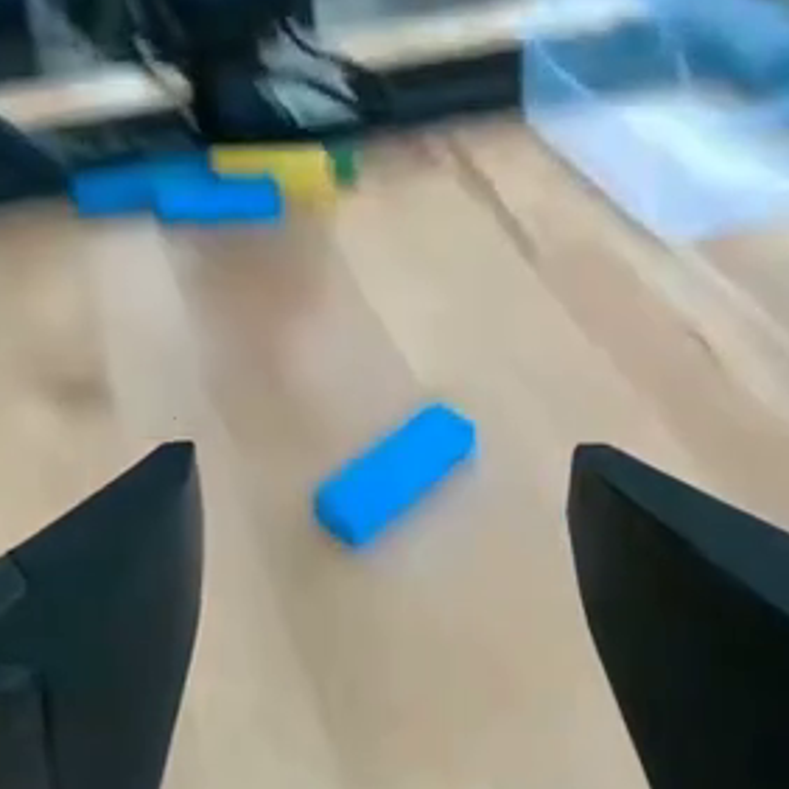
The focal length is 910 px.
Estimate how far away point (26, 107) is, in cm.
68.7
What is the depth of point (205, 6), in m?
0.552
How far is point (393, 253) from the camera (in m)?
0.529
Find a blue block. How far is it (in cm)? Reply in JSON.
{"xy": [404, 465], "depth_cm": 38.3}
